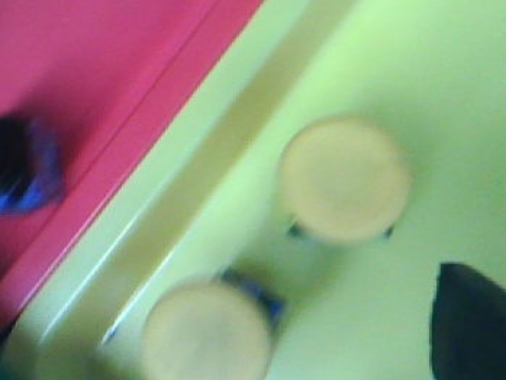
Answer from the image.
For my lab report, what is the width of the yellow button near (344, 174) in millimeters? Use a full sentence.
Answer: The yellow button near (344, 174) is roughly 37 millimeters across.
What's nearer the camera in this picture, the yellow button near (344, 174) or the yellow tray? Use a full sentence.
Answer: Of the yellow button near (344, 174) and the yellow tray, nearest the camera position is the yellow button.
What's the as-the-crow-flies distance from the yellow button near (344, 174) to the yellow tray near (469, 7) in millimeters? Use a full sentence.
Answer: The 3D distance between the yellow button near (344, 174) and the yellow tray near (469, 7) comes to 120 millimeters.
